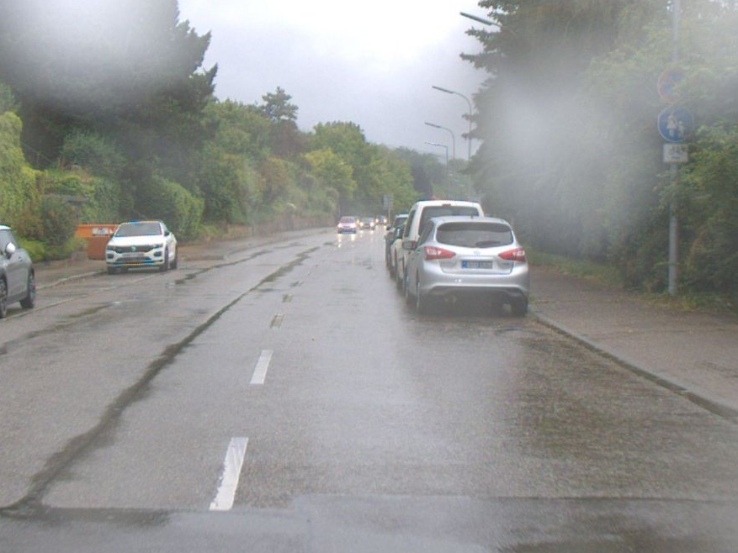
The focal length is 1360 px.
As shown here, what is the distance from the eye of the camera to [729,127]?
794 inches

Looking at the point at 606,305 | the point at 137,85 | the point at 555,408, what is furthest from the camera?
the point at 137,85

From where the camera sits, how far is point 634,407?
36.9 feet

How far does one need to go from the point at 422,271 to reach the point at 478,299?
1203mm

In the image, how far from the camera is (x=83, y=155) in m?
58.3

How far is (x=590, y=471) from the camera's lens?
8.25 meters

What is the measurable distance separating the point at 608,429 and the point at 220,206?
6248cm

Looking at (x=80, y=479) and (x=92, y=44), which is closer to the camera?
(x=80, y=479)

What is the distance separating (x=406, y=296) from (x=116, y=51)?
39.0 meters

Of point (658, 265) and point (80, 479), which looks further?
point (658, 265)

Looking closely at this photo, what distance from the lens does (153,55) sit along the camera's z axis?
64863 millimetres

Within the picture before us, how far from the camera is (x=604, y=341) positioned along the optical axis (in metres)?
16.8

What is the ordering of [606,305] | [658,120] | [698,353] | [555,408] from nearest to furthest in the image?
[555,408], [698,353], [606,305], [658,120]

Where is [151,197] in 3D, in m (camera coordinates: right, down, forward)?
(-10.13, -3.54, 63.04)

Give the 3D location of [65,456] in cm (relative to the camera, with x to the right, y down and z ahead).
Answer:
(-190, 108, 850)

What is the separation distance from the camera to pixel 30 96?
60.9 metres

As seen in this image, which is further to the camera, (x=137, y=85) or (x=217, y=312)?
(x=137, y=85)

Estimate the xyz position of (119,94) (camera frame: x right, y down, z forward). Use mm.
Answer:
(-11572, -8037, 62149)

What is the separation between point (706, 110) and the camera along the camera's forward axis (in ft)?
73.3

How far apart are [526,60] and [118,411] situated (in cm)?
3039

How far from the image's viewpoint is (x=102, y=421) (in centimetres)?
1010

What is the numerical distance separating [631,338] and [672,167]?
4.84m

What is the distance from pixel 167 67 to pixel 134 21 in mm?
3043
